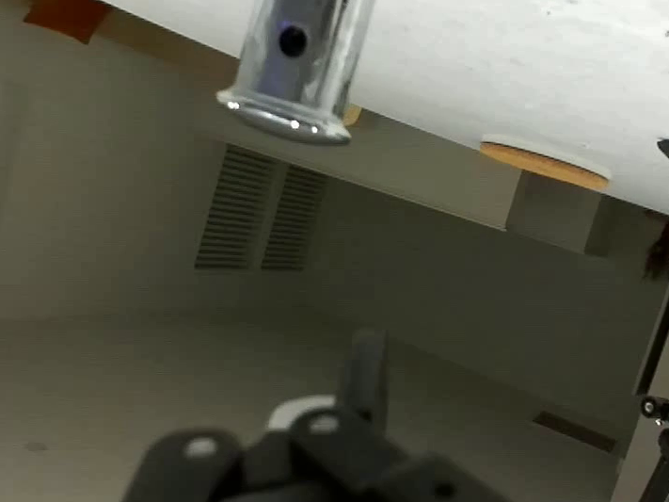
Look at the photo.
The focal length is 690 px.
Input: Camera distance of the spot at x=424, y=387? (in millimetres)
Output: 7145 mm.
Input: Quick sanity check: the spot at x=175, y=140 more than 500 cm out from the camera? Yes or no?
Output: Yes.
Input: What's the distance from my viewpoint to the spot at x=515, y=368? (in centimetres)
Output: 746.4 cm.
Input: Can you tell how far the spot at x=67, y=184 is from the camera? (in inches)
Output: 247.0 in.
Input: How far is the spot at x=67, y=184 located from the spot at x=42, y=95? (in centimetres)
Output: 78.1 cm.
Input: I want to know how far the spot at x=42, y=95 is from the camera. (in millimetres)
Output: 5831 mm.
